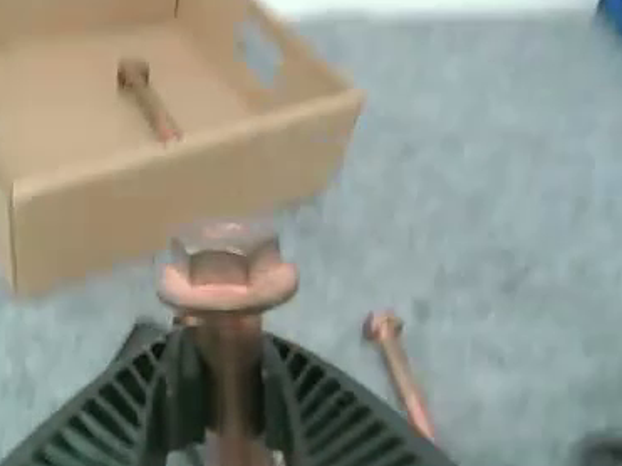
| the copper hex-head bolt near (220, 279) depth from viewpoint (cm) | 11.2 |
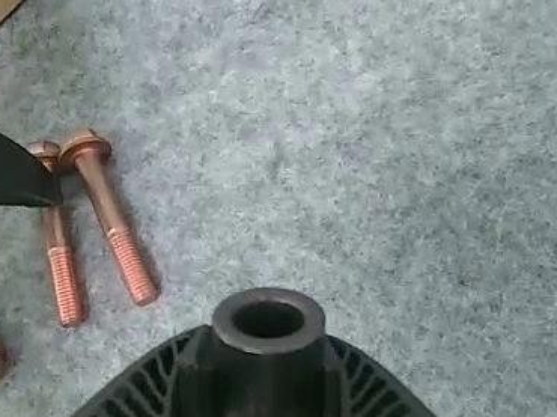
| the surface at (140, 210) depth from viewpoint (cm) | 26.8 |
